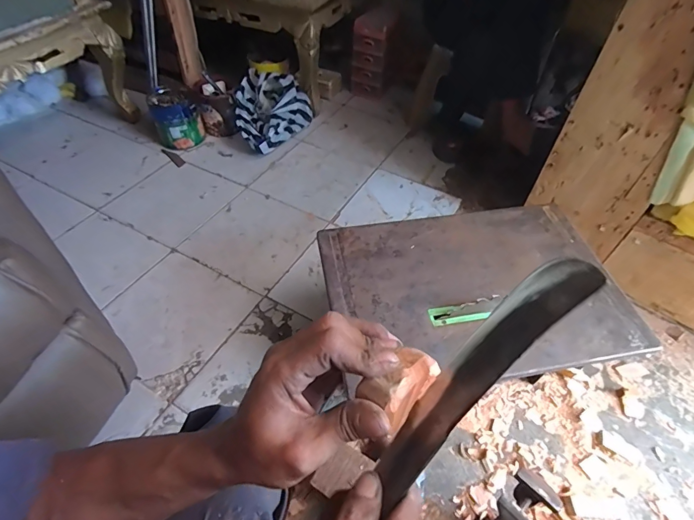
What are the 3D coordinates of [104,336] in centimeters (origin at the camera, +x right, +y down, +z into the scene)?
(-38.3, 12.0, 61.1)

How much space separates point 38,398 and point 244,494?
35.9 cm

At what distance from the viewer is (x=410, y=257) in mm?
701

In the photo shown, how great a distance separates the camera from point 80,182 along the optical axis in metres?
1.185

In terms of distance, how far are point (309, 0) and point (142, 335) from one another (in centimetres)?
106.4

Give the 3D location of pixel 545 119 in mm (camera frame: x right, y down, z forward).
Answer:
(723, -512, 1408)

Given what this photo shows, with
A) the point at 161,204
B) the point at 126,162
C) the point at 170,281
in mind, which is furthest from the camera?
the point at 126,162

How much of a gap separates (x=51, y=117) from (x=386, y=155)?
3.900 ft

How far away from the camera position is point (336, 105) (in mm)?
1497

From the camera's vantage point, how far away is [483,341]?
0.841 ft

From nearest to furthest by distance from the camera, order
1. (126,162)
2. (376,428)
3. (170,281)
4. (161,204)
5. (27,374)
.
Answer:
(376,428)
(27,374)
(170,281)
(161,204)
(126,162)

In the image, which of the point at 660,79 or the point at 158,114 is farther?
the point at 158,114

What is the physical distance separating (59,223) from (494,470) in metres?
1.184

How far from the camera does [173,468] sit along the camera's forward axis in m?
0.282

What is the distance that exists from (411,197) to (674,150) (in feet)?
1.996

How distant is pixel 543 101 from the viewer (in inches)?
54.04

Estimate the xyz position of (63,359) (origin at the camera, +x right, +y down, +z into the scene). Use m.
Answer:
(-0.389, 0.137, 0.532)

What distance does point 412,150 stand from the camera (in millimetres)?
1329

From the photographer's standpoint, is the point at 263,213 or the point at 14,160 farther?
the point at 14,160

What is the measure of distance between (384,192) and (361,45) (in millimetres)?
653

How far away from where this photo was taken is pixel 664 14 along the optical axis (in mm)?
632

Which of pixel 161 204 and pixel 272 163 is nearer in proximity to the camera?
pixel 161 204

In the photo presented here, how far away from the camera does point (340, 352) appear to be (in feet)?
0.777
